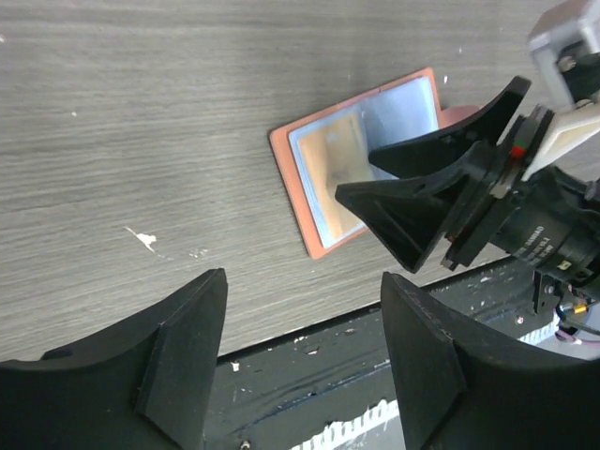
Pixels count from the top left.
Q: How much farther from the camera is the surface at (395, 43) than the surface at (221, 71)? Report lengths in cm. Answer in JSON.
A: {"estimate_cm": 5.8}
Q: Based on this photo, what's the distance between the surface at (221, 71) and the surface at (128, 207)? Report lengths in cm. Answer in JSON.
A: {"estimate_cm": 10.3}
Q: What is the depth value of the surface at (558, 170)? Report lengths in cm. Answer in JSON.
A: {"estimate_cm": 22.1}
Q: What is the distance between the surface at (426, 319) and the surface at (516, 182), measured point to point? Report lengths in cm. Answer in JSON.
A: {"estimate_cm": 13.5}
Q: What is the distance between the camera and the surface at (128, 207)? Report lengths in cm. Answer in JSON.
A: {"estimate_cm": 25.0}
